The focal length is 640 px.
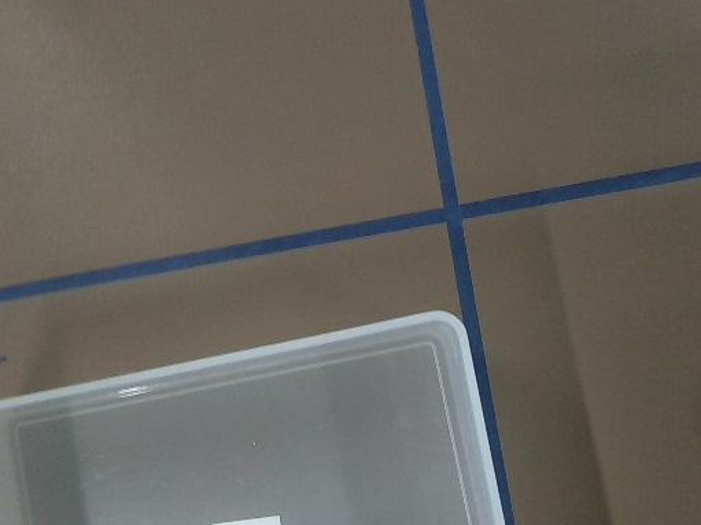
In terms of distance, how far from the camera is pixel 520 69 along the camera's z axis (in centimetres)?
41.6

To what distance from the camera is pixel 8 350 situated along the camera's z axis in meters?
0.436

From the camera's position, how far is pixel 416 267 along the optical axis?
410mm

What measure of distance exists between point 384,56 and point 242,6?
10.4 cm

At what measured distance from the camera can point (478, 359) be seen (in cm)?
40.0

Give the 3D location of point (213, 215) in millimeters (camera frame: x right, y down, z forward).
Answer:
(-91, -31, 429)

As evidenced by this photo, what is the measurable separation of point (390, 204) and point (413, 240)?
28mm

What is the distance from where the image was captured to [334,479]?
401 mm

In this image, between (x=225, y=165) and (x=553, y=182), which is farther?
(x=225, y=165)

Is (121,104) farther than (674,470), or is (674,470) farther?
(121,104)

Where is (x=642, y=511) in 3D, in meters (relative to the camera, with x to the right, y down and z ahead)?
(0.179, 0.153, 0.378)

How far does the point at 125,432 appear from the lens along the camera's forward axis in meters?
0.420

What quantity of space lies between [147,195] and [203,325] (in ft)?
0.315

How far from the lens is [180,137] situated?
438 millimetres

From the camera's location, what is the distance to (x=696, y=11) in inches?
16.02

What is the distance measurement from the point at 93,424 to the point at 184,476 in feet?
0.230

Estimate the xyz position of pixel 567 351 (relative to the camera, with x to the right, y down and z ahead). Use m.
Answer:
(0.136, 0.056, 0.394)

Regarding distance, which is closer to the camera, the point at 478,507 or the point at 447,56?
the point at 478,507

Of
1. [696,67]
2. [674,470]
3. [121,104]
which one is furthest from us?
[121,104]

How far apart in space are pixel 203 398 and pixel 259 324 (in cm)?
6.1

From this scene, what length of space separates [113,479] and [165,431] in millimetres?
47

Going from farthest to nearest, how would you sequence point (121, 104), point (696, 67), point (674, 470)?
point (121, 104)
point (696, 67)
point (674, 470)

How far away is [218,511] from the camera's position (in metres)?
0.407
